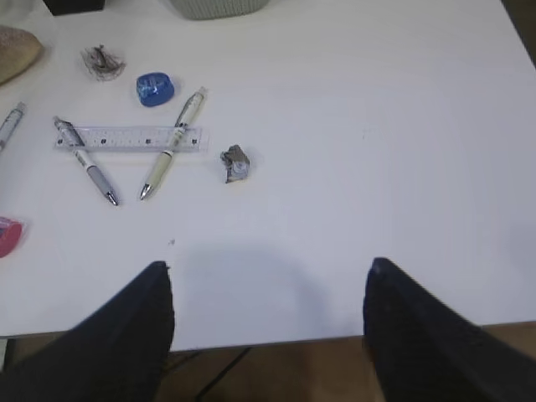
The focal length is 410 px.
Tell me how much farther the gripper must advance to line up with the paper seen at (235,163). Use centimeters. 26.5 centimeters or so.
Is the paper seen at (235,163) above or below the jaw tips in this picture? In the picture, the paper seen at (235,163) is above the jaw tips.
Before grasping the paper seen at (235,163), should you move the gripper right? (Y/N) N
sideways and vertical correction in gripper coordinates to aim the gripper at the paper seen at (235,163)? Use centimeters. It's 2.4 centimeters to the left and 7.0 centimeters down in the gripper's frame.
